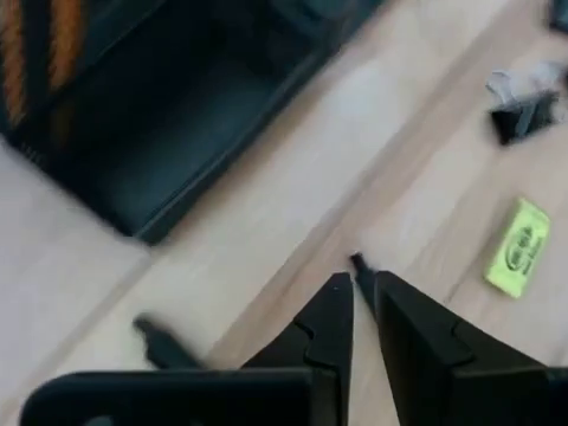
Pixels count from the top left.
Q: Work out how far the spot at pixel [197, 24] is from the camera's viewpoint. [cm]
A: about 18.2 cm
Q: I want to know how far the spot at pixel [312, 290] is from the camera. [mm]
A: about 172 mm
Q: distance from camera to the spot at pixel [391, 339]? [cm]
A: about 8.5 cm
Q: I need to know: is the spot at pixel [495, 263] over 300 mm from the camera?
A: nope
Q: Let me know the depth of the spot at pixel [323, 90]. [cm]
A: about 18.8 cm
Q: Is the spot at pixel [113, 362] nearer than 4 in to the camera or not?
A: nope
